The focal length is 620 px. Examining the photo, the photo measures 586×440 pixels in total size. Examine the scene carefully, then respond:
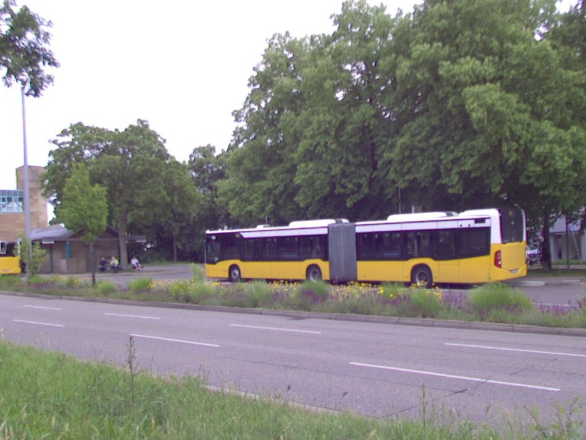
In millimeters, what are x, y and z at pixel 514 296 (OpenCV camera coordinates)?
(5292, 1791, 15047)

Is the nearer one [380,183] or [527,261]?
[527,261]

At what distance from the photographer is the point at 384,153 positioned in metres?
31.3

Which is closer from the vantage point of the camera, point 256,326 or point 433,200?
point 256,326

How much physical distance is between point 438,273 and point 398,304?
377 inches

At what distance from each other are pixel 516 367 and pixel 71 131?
49.8m

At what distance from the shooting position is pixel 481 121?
23963mm

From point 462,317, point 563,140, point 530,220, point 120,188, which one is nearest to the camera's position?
point 462,317

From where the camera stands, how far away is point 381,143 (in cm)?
3194

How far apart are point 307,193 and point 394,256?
7234mm

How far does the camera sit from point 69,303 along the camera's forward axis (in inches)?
1041

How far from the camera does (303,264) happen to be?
3032 centimetres

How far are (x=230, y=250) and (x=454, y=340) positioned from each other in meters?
23.8

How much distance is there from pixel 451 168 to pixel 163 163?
29575 mm

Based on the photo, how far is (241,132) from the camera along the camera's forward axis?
39.1m

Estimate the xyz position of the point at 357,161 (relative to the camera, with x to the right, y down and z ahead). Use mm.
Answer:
(3321, -2924, 32606)

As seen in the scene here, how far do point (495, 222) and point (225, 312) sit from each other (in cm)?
1074

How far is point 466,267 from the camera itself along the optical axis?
2444 cm

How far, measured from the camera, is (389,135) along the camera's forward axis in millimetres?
33205

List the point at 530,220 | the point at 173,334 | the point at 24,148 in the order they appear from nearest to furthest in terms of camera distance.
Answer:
1. the point at 173,334
2. the point at 530,220
3. the point at 24,148

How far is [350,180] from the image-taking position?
32.5 m

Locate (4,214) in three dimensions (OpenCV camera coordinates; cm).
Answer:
(-3180, -53, 6802)
